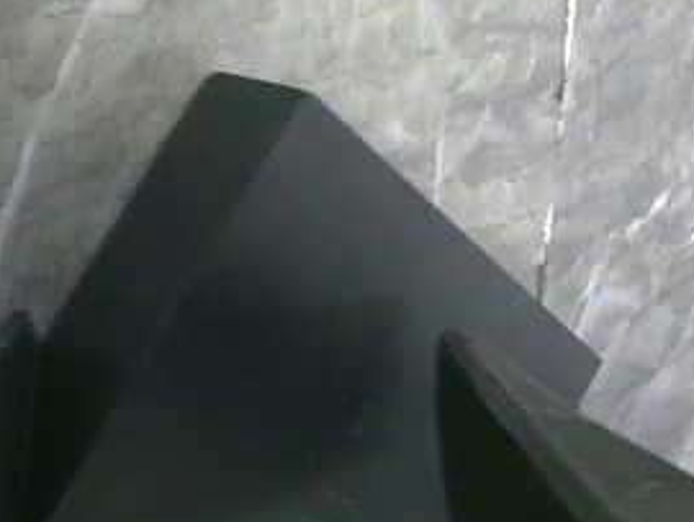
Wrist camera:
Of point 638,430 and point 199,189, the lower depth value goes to point 199,189.
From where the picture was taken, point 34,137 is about 14.6 centimetres away.
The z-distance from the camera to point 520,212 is 22.0 centimetres.
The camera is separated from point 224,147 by 14.8 centimetres.
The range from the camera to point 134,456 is 13.9 centimetres.
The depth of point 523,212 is 22.1 centimetres.
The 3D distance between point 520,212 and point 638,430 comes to 8.6 centimetres.
